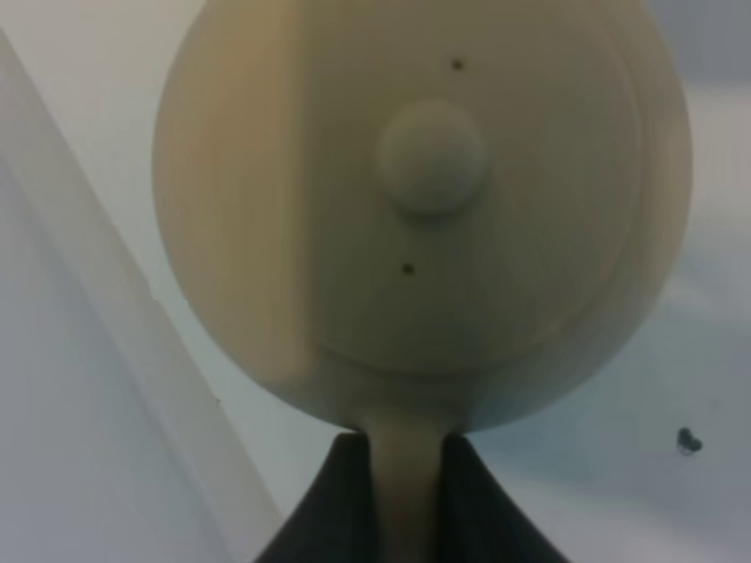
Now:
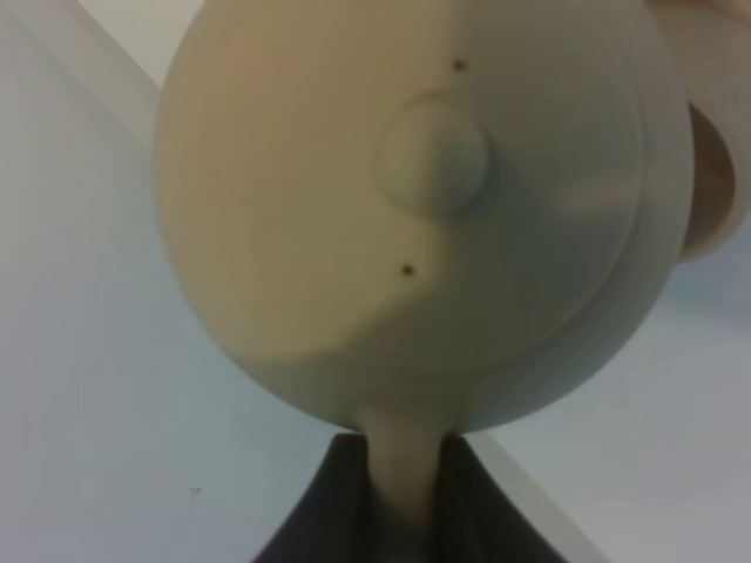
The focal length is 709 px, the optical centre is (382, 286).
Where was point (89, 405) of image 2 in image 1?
out of view
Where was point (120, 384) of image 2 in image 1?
out of view
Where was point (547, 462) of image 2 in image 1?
hidden
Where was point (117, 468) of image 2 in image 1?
out of view
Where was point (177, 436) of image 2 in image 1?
out of view
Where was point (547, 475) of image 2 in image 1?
hidden
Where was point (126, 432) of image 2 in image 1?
out of view
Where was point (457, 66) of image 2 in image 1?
moved
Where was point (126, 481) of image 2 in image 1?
out of view
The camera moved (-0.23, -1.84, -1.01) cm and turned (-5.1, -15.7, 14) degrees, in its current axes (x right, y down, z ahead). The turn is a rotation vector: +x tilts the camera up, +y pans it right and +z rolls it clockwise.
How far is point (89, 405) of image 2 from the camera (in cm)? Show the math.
Match in image 1: out of view, so can't triangulate
Depth ≈ 33.2 cm
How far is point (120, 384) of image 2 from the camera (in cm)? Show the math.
Match in image 1: out of view, so can't triangulate
Depth ≈ 33.4 cm
